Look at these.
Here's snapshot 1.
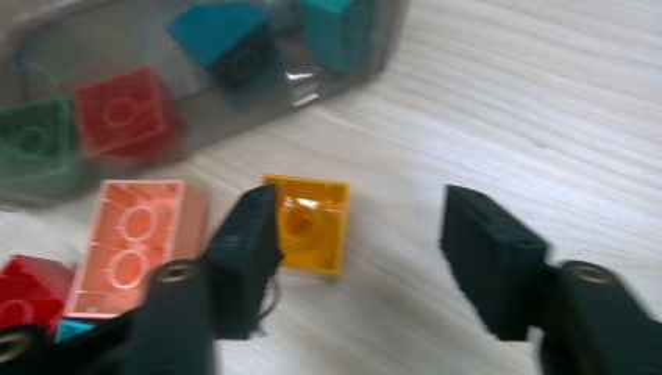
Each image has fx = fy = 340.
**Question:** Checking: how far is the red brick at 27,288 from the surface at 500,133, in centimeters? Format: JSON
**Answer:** {"estimate_cm": 19.4}

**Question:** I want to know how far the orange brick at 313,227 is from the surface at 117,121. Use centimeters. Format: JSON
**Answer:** {"estimate_cm": 8.3}

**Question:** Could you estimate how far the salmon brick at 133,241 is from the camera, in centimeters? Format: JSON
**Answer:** {"estimate_cm": 12.0}

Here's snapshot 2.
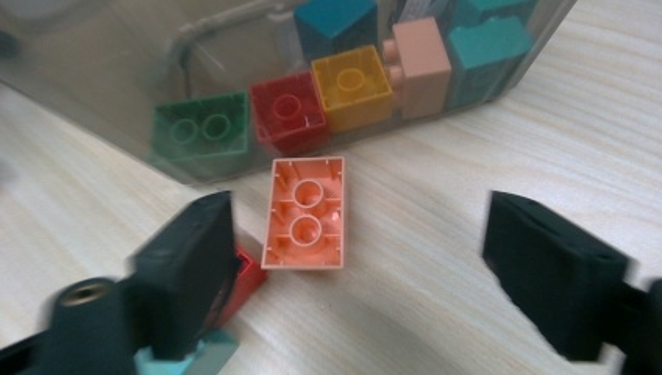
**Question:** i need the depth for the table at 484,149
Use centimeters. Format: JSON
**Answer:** {"estimate_cm": 16.5}

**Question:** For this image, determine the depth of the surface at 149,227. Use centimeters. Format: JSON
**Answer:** {"estimate_cm": 17.2}

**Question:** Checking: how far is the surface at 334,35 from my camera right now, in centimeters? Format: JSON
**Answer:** {"estimate_cm": 10.6}

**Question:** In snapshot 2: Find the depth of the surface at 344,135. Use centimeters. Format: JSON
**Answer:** {"estimate_cm": 16.5}

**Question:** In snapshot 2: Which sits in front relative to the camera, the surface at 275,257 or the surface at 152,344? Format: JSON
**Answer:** {"estimate": "surface at 152,344"}

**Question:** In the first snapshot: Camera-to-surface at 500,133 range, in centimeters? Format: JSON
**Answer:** {"estimate_cm": 14.8}

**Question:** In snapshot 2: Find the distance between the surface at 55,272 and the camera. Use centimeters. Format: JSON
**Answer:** {"estimate_cm": 16.8}

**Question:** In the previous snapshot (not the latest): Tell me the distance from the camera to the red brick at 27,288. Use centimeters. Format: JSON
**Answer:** {"estimate_cm": 12.0}

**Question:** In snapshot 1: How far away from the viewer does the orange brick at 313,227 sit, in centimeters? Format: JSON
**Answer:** {"estimate_cm": 12.4}

